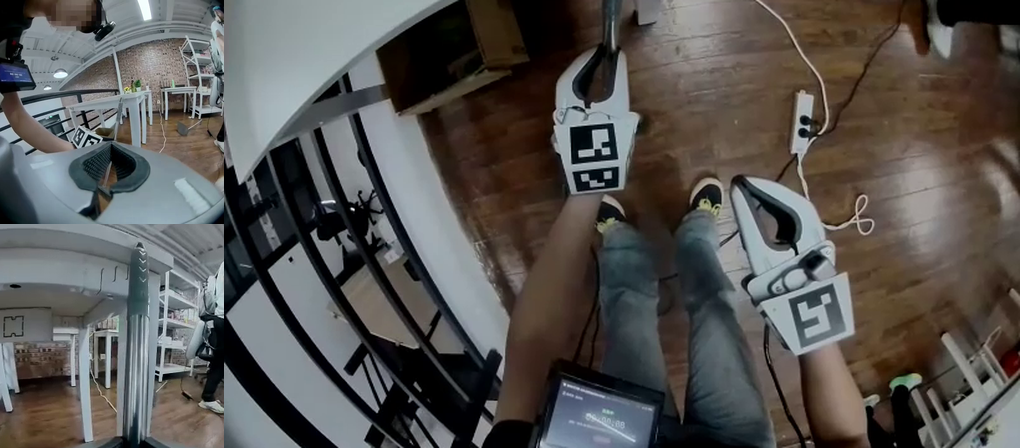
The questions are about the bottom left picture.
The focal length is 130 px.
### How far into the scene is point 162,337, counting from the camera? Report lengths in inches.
Its depth is about 79.6 inches.

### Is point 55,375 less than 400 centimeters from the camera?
Yep

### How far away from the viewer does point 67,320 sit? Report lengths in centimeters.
The depth is 64.3 centimeters.

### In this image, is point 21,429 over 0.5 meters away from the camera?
Yep

